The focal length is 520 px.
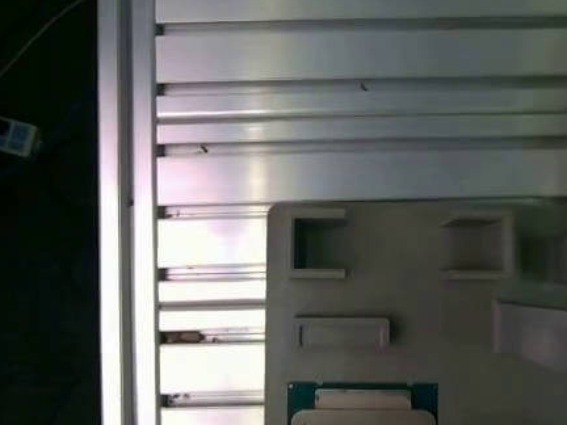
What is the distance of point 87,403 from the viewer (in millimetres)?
1140

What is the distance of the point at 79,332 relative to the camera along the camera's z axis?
3.797ft

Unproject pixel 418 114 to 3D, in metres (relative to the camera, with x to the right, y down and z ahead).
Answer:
(0.088, -0.063, 0.337)

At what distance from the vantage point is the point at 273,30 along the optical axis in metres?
0.350

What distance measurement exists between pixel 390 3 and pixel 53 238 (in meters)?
1.034

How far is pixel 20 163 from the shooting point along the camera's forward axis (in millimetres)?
1209

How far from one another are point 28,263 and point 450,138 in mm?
1090

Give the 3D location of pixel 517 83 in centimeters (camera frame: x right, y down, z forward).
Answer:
(15.2, -8.4, 33.2)

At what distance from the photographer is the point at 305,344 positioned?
1.000 feet

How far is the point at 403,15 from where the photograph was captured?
343 millimetres

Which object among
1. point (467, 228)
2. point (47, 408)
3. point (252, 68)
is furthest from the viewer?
point (47, 408)

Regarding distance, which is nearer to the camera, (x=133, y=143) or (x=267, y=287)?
(x=267, y=287)

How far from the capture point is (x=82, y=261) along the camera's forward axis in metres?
1.174

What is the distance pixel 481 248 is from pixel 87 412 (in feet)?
3.523

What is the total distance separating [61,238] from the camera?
1183mm

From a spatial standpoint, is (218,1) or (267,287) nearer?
(267,287)

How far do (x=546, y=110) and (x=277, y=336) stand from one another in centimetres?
22.6
